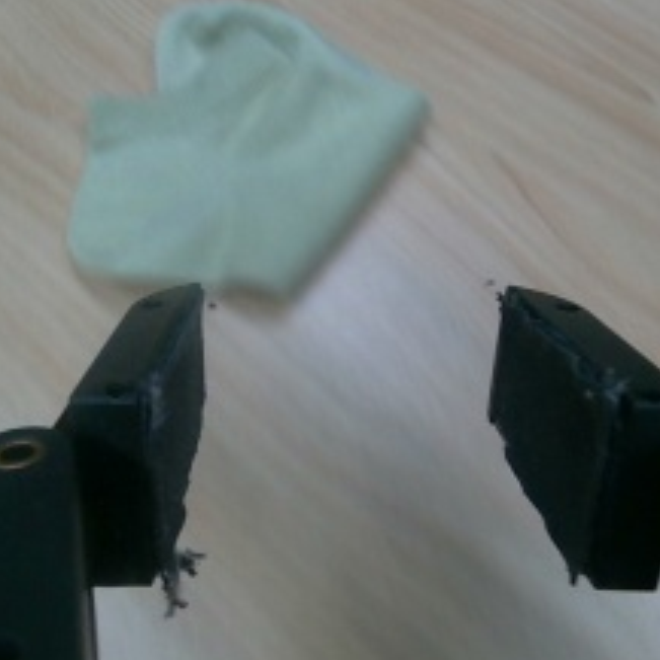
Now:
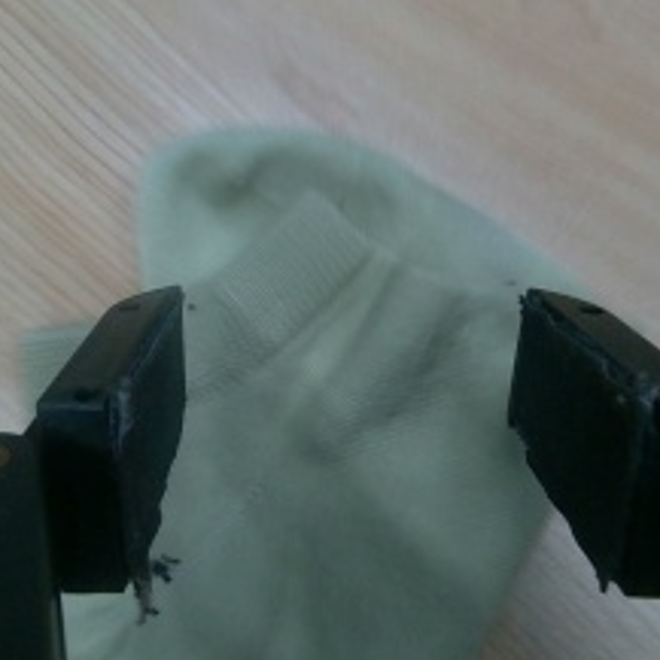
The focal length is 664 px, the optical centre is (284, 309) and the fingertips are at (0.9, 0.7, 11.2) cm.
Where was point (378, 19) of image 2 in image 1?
out of view
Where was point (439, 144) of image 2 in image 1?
[335, 26]
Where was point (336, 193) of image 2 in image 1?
[269, 36]
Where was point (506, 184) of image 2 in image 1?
[373, 47]
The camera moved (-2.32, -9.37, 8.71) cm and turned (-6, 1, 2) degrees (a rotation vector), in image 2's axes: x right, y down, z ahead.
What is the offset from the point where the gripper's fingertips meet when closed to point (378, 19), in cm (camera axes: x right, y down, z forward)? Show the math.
Same point in image 1: out of view, so can't triangulate
Depth by eye: about 15.6 cm
Right of the camera = (x - centre x) * depth / focal length = (378 - 284) * 15.6 / 664 = 2.2 cm
Down from the camera = (y - centre y) * depth / focal length = (19 - 309) * 15.6 / 664 = -6.8 cm
Offset = (right, down, depth) - fingertips = (2.2, -6.8, 15.6) - (0.9, 0.7, 11.2) = (1.3, -7.5, 4.4) cm
Would the fingertips close on that exact spot? no
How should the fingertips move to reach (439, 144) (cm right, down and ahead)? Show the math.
Same point in image 1: (335, 26)
Lens distortion: small
With the camera's turn undone = (335, 26) rotated by (6, -1, -2) degrees = (314, -61)
Parallax in y = -61 - 144 = -205 px
Pixels from centre = -61 - 309 = -370 px
Depth = (focal length * move down - pixels from centre * move ahead) / parallax = (664 * (-9.37) - (-370) * 8.71) / (-205) = (-6221.68 - (-3222.7)) / (-205) = -2998.98 / (-205) = 14.6 cm
Right of the camera = (x - centre x) * depth / focal length = (439 - 284) * 14.6 / 664 = 3.4 cm
Down from the camera = (y - centre y) * depth / focal length = (144 - 309) * 14.6 / 664 = -3.6 cm
Offset = (right, down, depth) - fingertips = (3.4, -3.6, 14.6) - (0.9, 0.7, 11.2) = (2.5, -4.3, 3.4) cm
Would the fingertips close on that exact spot? no
